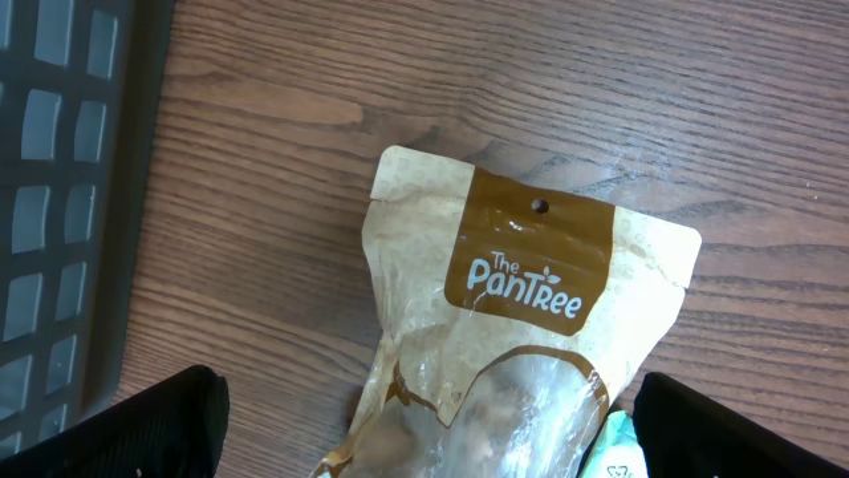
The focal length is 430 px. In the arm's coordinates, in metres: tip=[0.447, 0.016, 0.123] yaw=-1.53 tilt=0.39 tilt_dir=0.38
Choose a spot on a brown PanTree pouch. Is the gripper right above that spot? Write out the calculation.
Brown PanTree pouch: at (532, 278)
Where the gripper would land: (451, 302)
Gap right in the picture ≈ 0.033 m
Gap up in the picture ≈ 0.010 m
Picture right, in the arm's axes = (cos(yaw), sin(yaw)) = (cos(-1.53), sin(-1.53)) = (0.041, -0.999)
Picture up, in the arm's axes = (-sin(yaw), cos(yaw)) = (0.999, 0.041)
Move = gap right * picture right + gap up * picture up = 0.033 * (0.041, -0.999) + 0.010 * (0.999, 0.041) = (0.011, -0.033) m
Goal = tip + move = (0.447, 0.016) + (0.011, -0.033) = (0.458, -0.017) m
Length of the move = sqrt(0.011^2 + (-0.033)^2) = 0.035 m
Lined up (within 0.02 m)? 0.035 >= 0.02, so no
